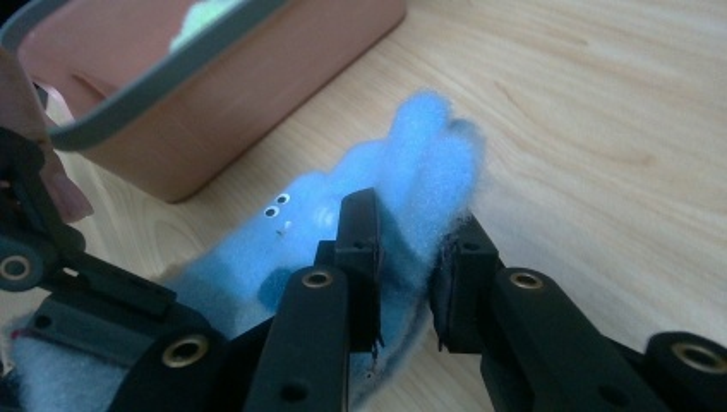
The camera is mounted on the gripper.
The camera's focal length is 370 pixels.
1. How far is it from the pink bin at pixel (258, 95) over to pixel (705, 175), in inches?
Approximately 9.9in.
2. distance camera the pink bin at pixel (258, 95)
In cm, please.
24.6cm or so.
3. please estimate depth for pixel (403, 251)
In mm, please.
Around 88mm.
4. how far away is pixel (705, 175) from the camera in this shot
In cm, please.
Pixel (705, 175) sits about 18.0cm away.
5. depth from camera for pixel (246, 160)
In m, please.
I'd estimate 0.267m.
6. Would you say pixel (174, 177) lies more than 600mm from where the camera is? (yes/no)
no
